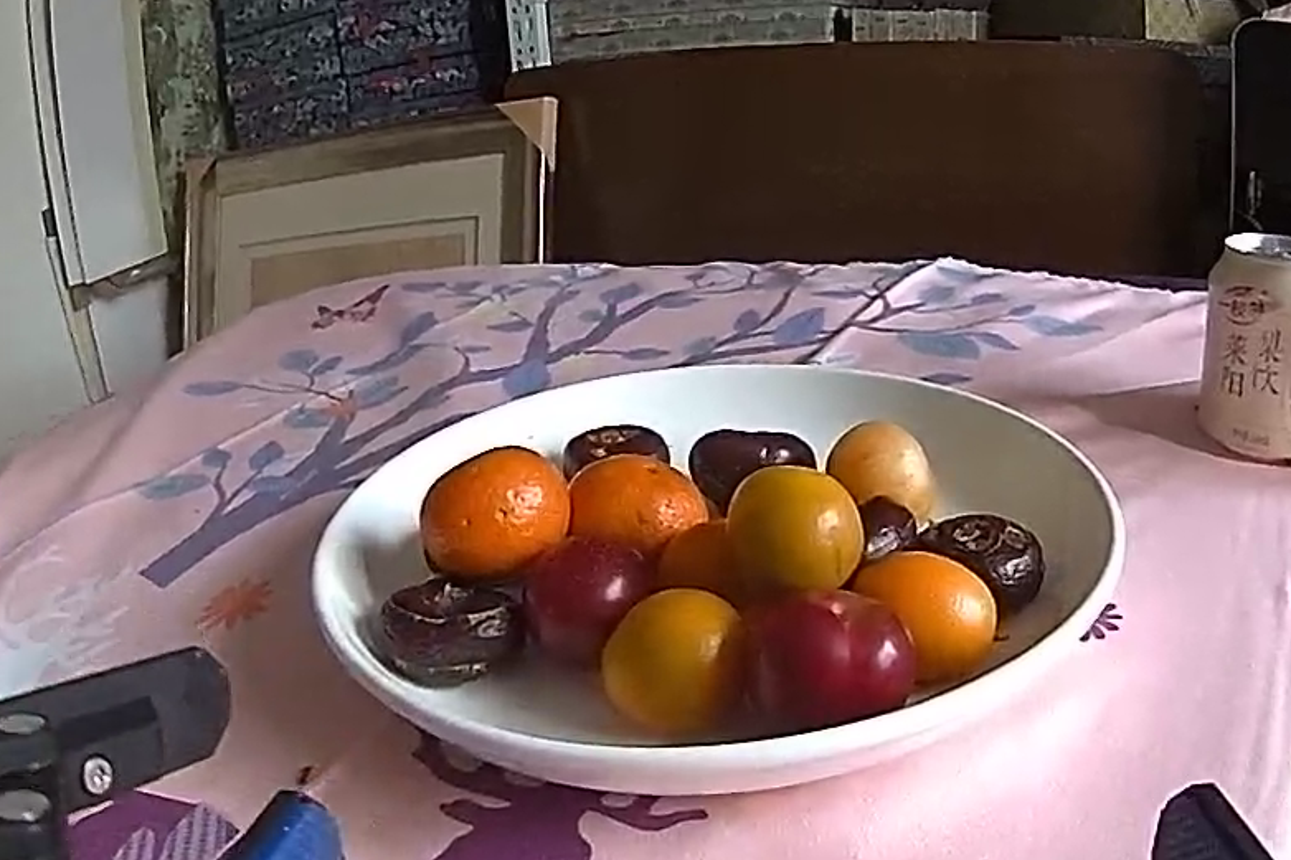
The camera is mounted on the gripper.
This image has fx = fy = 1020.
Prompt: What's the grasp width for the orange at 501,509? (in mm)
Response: 47

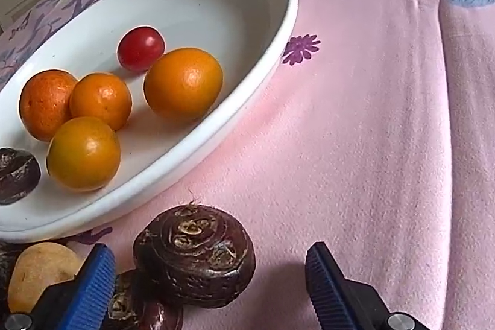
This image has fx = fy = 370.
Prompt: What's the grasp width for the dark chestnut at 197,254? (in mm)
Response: 36

